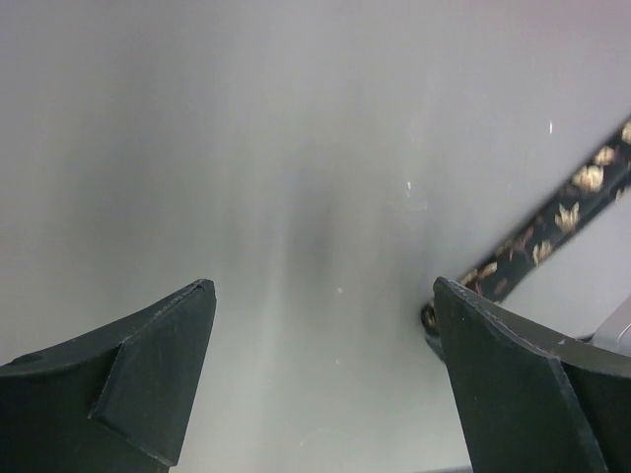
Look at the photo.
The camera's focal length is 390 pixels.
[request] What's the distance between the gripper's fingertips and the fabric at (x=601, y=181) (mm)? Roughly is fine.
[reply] 335
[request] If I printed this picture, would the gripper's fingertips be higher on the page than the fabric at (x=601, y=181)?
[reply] no
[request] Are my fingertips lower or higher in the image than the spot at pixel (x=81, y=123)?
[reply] lower
